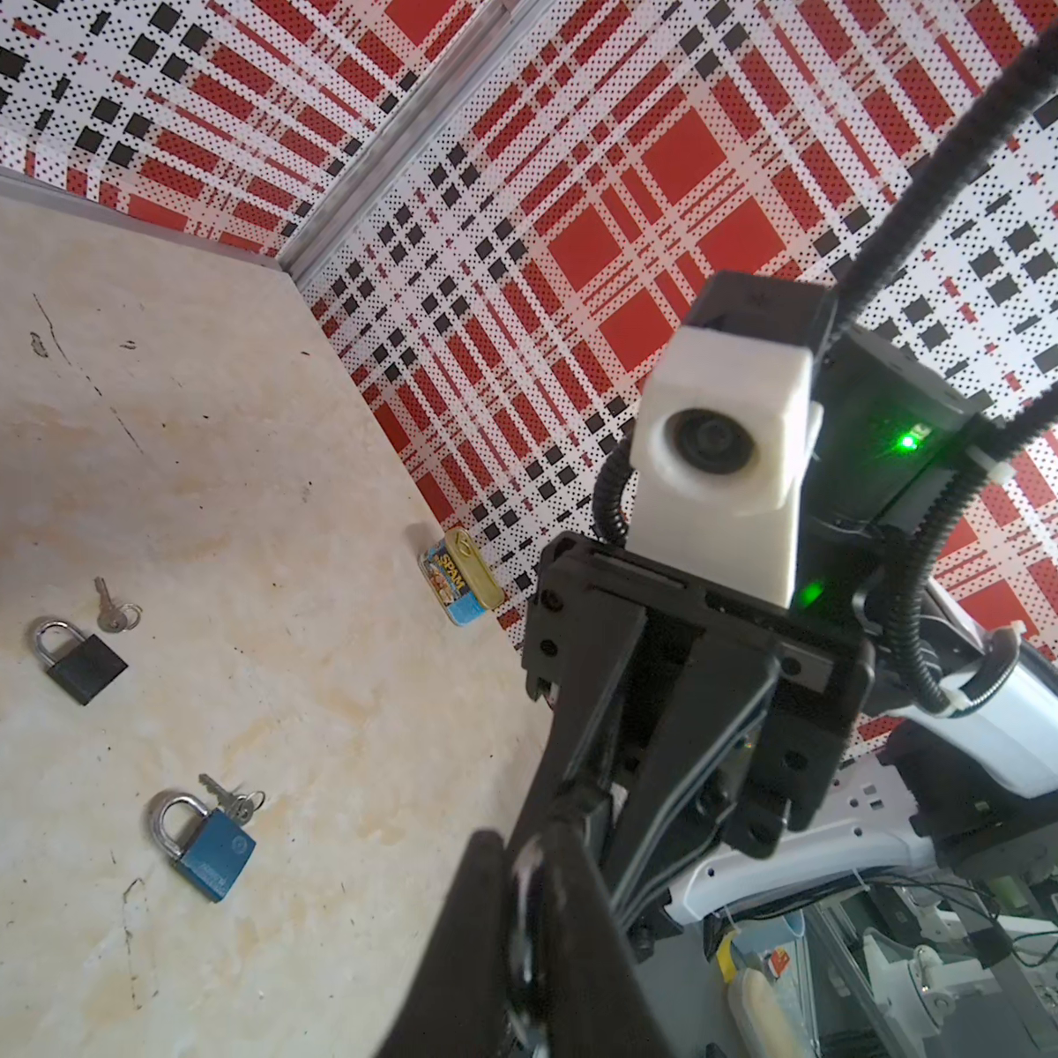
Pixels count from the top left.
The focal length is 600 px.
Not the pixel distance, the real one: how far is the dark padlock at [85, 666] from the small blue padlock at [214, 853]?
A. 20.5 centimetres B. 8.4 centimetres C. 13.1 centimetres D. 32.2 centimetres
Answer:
C
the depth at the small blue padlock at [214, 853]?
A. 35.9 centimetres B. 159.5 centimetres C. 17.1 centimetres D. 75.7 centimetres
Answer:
A
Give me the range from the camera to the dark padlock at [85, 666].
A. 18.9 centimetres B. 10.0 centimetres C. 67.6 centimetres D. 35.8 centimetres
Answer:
D
